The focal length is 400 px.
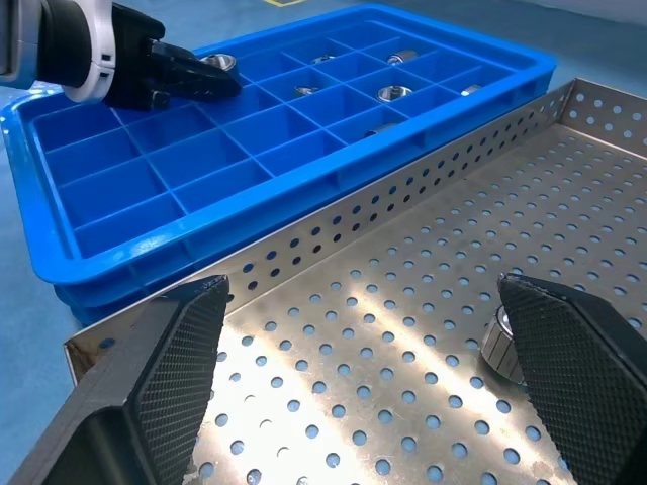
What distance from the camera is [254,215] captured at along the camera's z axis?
0.235 meters

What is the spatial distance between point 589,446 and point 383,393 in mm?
135

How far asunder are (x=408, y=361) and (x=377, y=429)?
0.040 m

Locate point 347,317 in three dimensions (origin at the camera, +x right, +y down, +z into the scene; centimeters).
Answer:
(1.8, 4.4, 23.0)

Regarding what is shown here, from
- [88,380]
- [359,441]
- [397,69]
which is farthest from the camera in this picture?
[397,69]

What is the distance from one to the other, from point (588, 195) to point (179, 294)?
31.8cm

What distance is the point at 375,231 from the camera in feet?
0.908

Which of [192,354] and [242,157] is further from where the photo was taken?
[242,157]

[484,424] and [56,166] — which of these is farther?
[56,166]

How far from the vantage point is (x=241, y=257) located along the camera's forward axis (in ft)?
0.696

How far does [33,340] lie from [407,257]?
0.748ft

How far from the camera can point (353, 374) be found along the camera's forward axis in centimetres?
20.5

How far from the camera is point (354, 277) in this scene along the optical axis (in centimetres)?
25.1

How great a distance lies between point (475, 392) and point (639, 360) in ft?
0.474

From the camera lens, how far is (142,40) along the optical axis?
27.6cm

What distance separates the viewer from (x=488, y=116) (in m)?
0.315

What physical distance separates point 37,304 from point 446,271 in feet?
0.831

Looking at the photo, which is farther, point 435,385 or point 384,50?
point 384,50

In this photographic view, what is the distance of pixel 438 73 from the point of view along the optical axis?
1.300 feet

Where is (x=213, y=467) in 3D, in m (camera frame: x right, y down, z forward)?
(-0.045, 0.101, 0.177)

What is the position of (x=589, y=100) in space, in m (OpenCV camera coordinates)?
(0.236, -0.121, 0.337)

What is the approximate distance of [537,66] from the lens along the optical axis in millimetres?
338

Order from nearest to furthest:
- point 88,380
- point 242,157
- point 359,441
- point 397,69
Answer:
point 88,380 < point 359,441 < point 242,157 < point 397,69
